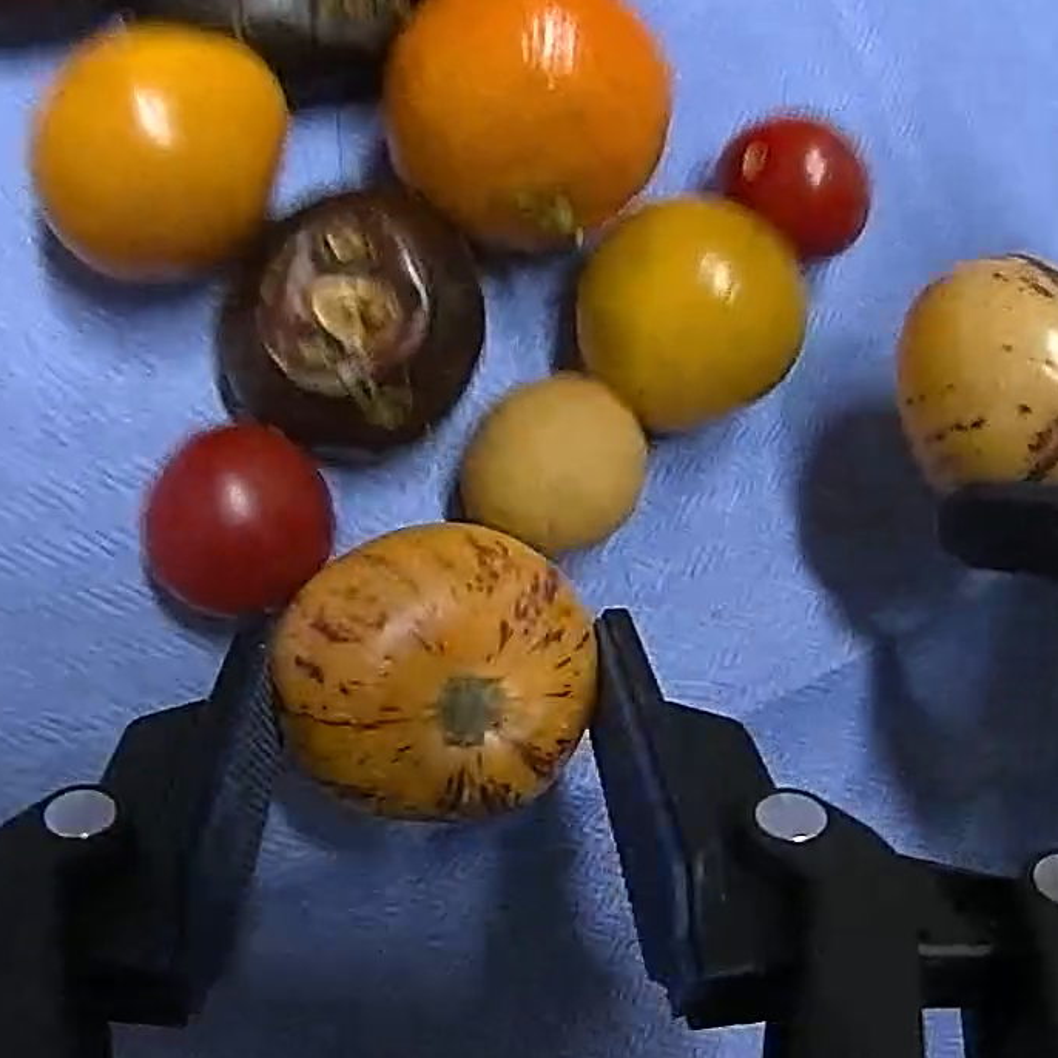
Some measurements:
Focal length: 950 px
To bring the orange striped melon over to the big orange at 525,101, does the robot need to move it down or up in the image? up
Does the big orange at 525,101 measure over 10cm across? no
